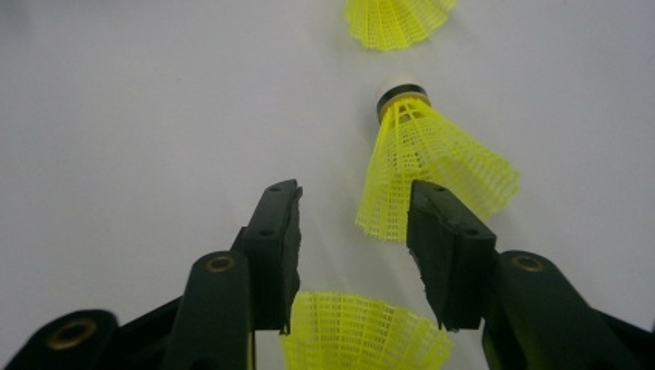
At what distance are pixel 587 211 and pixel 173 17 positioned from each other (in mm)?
259

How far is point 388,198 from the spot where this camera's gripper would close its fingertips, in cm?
4.9

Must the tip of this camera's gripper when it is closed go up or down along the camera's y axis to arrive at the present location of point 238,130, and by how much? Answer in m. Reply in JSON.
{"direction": "up", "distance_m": 0.036}

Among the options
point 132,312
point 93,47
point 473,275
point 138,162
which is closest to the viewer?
point 473,275

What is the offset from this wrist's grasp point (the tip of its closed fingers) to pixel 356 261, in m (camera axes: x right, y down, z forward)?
(0.005, 0.030, 0.049)

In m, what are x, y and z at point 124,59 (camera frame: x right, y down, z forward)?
(-0.121, -0.075, 0.199)

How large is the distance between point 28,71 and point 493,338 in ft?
0.870

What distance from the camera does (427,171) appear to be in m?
0.155

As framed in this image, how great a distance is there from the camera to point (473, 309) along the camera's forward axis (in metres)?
0.075

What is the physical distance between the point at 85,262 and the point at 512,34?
0.266 meters

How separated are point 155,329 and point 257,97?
14.9 cm

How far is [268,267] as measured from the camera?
0.239 feet

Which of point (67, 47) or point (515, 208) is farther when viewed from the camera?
point (67, 47)

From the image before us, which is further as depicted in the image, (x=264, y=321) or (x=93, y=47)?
(x=93, y=47)

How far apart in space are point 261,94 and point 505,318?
0.165 meters

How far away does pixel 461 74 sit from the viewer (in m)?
0.194

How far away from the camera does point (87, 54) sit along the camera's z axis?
0.200m

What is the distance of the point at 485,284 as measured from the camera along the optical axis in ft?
0.237

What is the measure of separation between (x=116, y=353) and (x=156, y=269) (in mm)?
116

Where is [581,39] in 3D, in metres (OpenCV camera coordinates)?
(0.154, -0.088, 0.201)

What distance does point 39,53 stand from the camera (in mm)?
201

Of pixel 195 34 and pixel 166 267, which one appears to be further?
pixel 195 34

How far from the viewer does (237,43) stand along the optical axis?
0.201 m

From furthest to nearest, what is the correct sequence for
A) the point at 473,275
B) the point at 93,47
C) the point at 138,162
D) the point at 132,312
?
1. the point at 93,47
2. the point at 138,162
3. the point at 132,312
4. the point at 473,275

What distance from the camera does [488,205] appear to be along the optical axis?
0.168m

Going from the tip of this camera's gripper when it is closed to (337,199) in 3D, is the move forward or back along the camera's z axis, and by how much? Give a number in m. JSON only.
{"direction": "forward", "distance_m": 0.059}

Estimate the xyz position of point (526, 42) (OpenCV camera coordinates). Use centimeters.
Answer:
(12.0, -8.6, 20.0)
